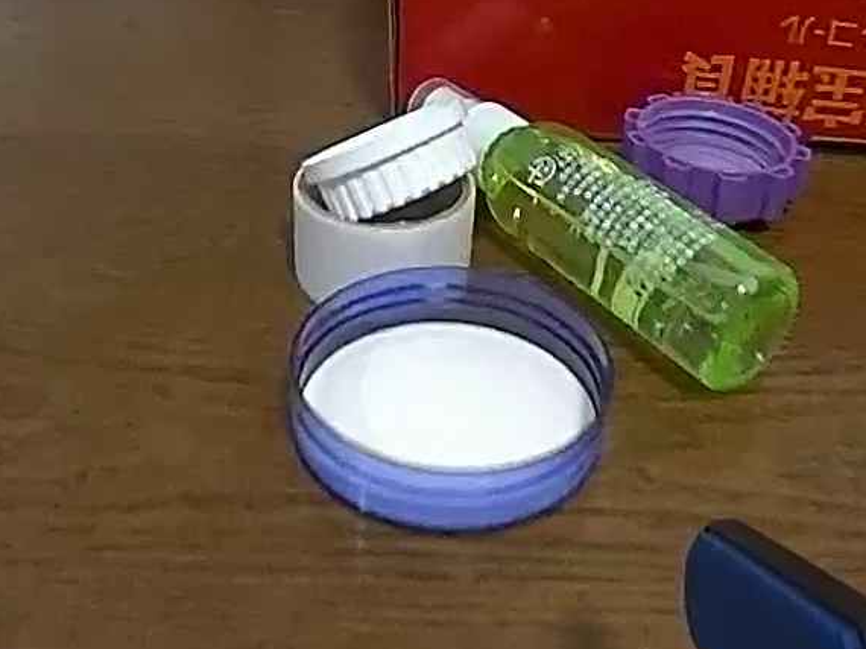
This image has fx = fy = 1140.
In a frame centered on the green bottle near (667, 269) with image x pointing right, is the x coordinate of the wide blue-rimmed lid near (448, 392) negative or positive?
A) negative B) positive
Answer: A
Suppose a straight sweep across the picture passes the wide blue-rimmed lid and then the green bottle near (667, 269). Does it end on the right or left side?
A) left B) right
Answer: B
